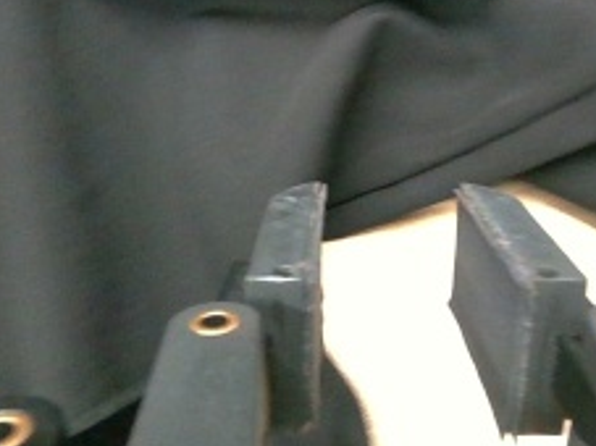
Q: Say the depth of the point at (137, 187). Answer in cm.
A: Roughly 17.7 cm.
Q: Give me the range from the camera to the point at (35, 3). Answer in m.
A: Roughly 0.207 m.
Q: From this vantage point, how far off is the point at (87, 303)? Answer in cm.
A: Roughly 15.6 cm.
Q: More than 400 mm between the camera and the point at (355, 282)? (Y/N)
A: N.
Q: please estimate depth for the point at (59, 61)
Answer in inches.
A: Roughly 7.8 in.
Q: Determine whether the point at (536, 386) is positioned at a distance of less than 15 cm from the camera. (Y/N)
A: Y.
